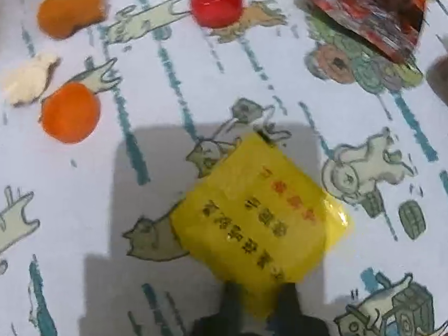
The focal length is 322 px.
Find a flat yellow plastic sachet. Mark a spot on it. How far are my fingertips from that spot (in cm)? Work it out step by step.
Where the fingertips would meet: pixel (258, 292), depth ≈ 13.1 cm
Flat yellow plastic sachet: pixel (262, 213), depth ≈ 12.8 cm
Forward = object depth - fingertip depth = 12.8 - 13.1 = -0.3 cm
Right of the fingertips ≈ 0.2 cm
Down from the fingertips ≈ -3.3 cm
Total distance = √(forward² + right² + down²) = √((-0.3)² + 0.2² + (-3.3)²) = 3.3 cm
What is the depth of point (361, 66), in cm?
15.1
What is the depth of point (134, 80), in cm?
14.7
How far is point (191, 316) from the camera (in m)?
0.127
